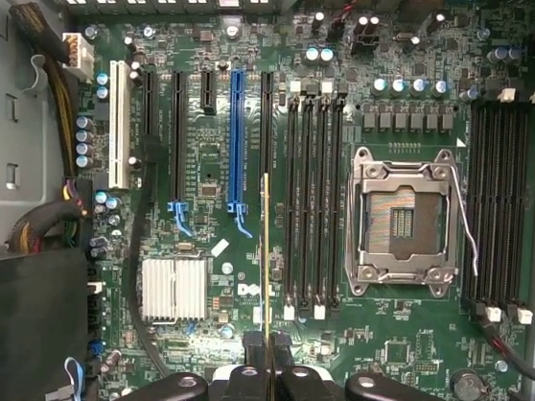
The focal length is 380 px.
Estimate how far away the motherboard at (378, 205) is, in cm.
26.3
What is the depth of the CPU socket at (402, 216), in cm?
25.9
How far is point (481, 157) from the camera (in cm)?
25.6
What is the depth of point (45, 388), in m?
0.204
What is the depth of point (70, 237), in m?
0.242
